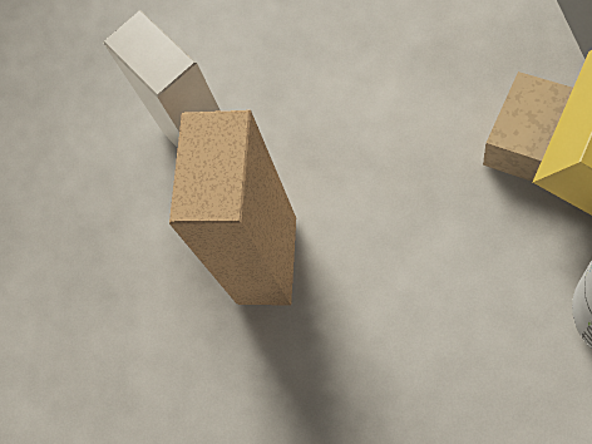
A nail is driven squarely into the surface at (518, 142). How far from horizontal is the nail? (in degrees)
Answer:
about 90 deg
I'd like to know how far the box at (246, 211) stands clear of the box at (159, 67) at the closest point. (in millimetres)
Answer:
about 31 millimeters
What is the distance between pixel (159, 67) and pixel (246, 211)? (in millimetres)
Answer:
about 95 millimeters
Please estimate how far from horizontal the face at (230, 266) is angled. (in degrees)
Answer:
about 90 deg
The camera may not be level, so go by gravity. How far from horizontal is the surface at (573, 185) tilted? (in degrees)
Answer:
about 90 deg
